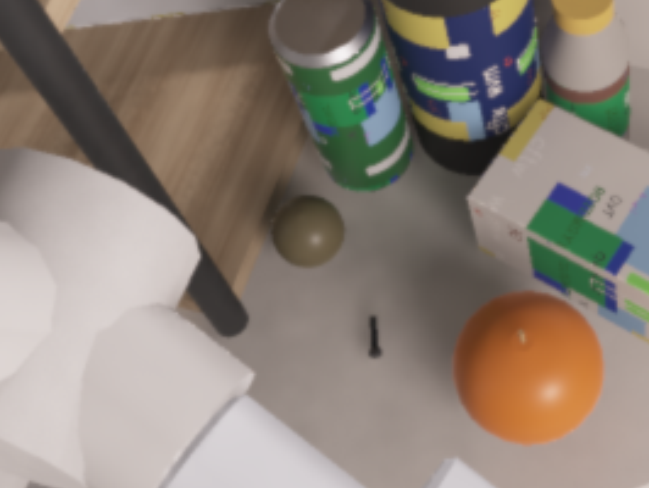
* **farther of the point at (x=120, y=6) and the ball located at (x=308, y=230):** point at (x=120, y=6)
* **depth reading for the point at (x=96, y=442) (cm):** 40
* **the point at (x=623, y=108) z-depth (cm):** 64
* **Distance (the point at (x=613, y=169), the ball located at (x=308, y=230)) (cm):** 16
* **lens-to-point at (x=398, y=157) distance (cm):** 68
